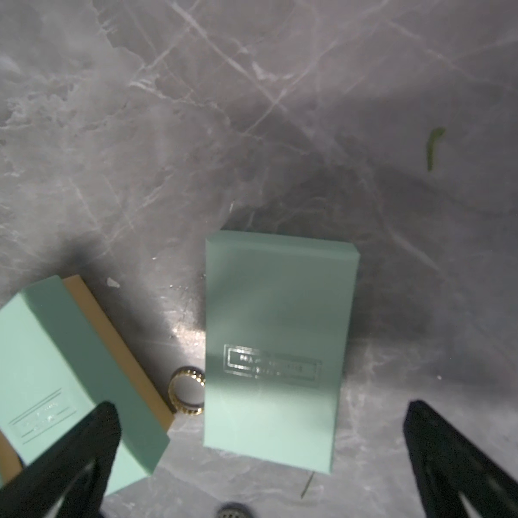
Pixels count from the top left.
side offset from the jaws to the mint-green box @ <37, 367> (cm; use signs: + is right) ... -8.1
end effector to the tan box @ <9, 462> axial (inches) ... 1.1
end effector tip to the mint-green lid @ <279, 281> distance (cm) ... 4.3
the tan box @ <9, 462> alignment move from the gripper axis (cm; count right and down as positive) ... -13.1, 7.5
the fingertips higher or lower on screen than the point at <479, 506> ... higher
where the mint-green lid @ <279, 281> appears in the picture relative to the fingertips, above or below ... above
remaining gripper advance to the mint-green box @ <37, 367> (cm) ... 1.6
